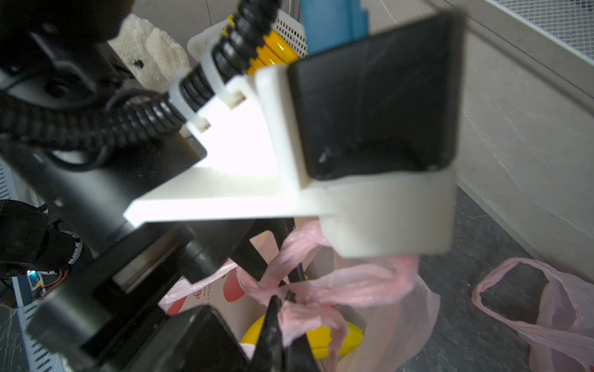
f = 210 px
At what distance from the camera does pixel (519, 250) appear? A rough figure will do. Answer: Roughly 43 centimeters from the viewpoint.
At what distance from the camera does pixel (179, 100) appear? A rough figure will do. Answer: Roughly 6 centimeters from the viewpoint.
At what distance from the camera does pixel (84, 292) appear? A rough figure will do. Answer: Roughly 6 centimeters from the viewpoint.
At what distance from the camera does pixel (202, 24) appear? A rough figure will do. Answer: Roughly 53 centimeters from the viewpoint.
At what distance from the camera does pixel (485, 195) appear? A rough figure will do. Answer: Roughly 48 centimeters from the viewpoint.
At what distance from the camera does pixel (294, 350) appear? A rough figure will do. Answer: Roughly 6 centimeters from the viewpoint.
